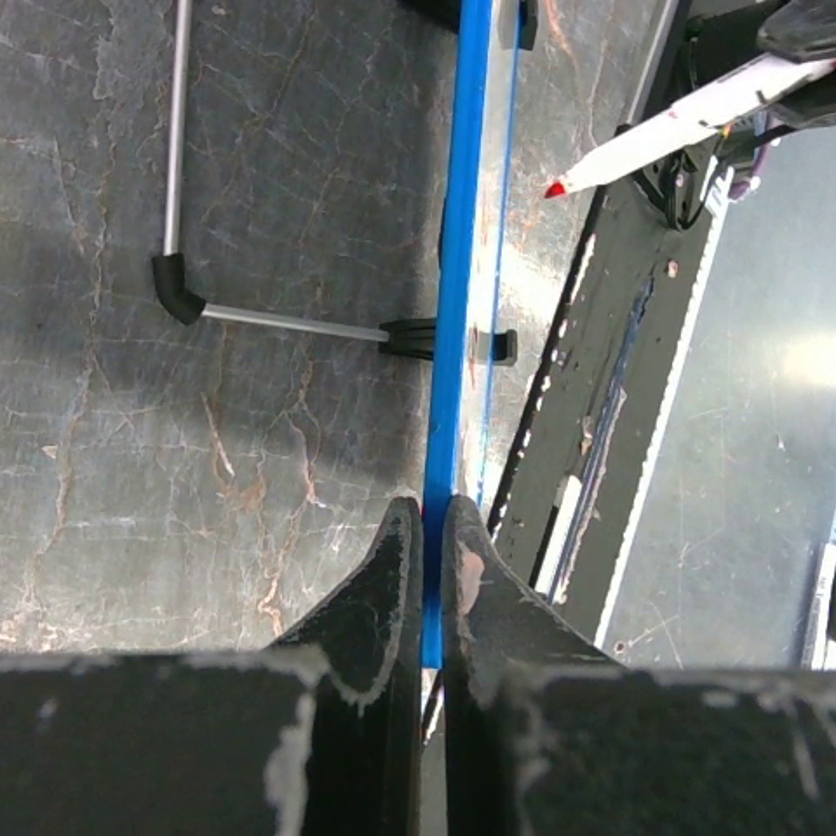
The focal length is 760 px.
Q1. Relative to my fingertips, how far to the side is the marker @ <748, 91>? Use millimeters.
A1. right: 67

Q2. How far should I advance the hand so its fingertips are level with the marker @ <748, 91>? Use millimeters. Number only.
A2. 75

